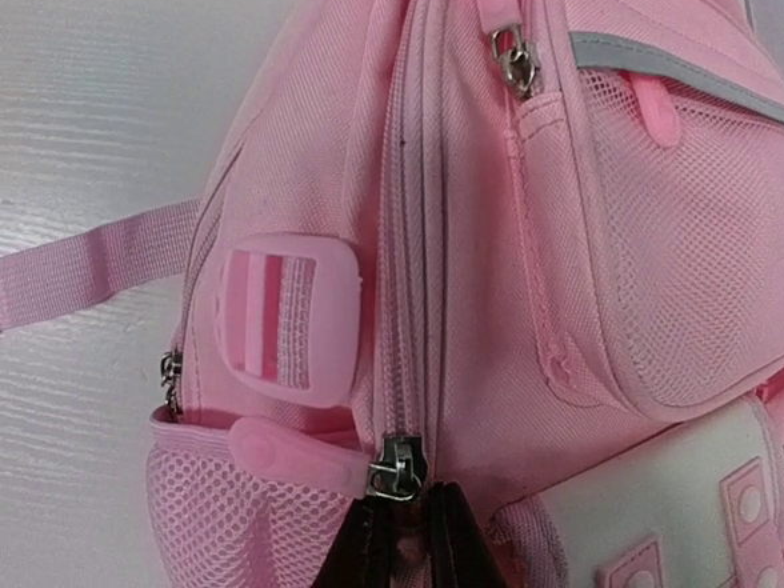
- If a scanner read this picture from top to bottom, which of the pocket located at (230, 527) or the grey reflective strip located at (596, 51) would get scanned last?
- The pocket
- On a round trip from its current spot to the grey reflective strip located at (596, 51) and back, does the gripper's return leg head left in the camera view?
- Yes
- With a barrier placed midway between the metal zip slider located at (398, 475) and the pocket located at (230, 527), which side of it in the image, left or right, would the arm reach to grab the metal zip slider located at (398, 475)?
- Right
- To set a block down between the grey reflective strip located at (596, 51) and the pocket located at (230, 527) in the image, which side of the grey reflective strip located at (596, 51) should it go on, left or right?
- Left
